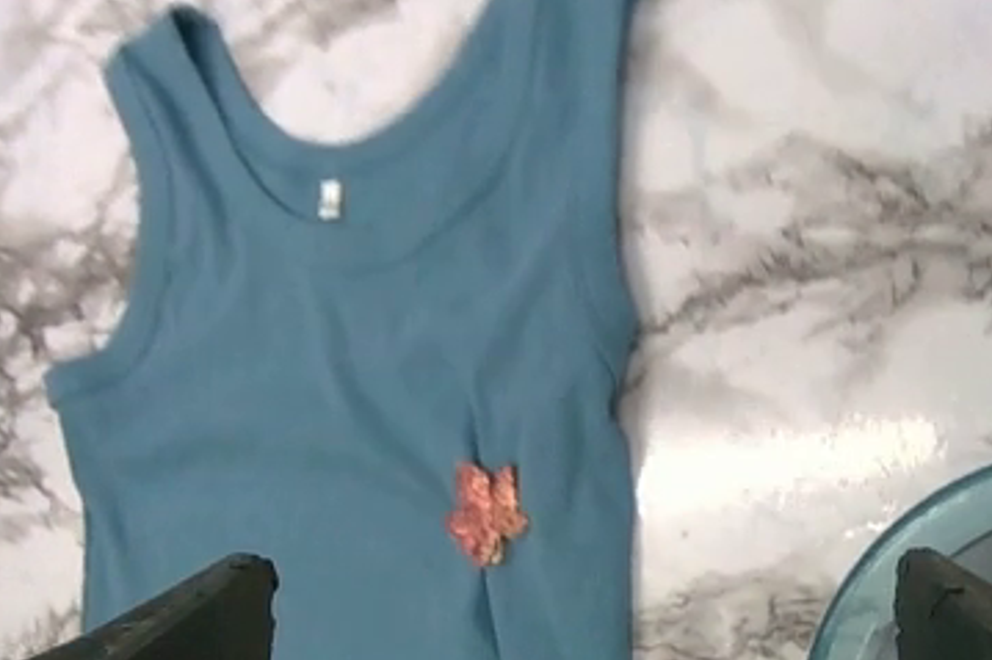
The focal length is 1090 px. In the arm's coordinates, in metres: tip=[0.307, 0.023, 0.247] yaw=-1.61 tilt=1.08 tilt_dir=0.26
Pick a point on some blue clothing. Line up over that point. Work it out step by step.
Blue clothing: pixel (385, 310)
Going straight down, the gripper lands at: (950, 567)
Error right in the image ≈ -0.229 m
Error up in the image ≈ 0.112 m
Image right, in the arm's axes = (cos(yaw), sin(yaw)) = (cos(-1.61), sin(-1.61)) = (-0.039, -0.999)
Image up, in the arm's axes = (-sin(yaw), cos(yaw)) = (0.999, -0.039)
Move = error right × image right + error up × image up = -0.229 × (-0.039, -0.999) + 0.112 × (0.999, -0.039) = (0.121, 0.224) m
Target = tip + move = (0.307, 0.023) + (0.121, 0.224) = (0.428, 0.247) m
Distance to move = √(0.121² + 0.224²) = 0.255 m
Lined up to begin with (within 0.02 m)? 0.255 ≥ 0.02, so no
